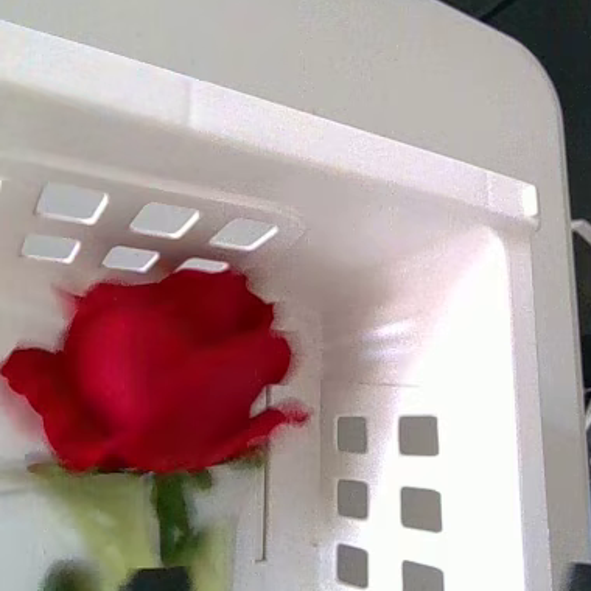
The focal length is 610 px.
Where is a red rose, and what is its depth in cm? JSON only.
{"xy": [185, 367], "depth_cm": 17.5}
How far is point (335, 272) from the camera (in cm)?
22.2
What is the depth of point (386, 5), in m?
0.355
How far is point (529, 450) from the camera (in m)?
0.189
